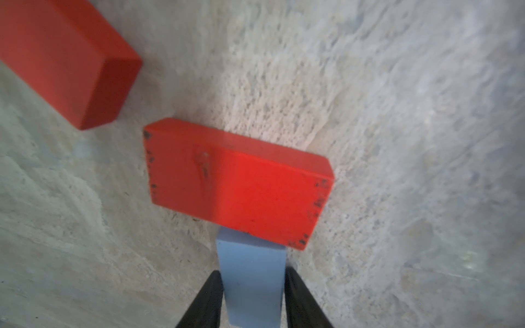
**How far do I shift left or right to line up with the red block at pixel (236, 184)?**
It's 6 mm left.

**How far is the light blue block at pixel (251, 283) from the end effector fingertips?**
It measures 15 mm.

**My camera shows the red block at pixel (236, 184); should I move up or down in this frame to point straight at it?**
Looks like up.

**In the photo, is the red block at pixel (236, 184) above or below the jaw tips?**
In the photo, the red block at pixel (236, 184) is above the jaw tips.

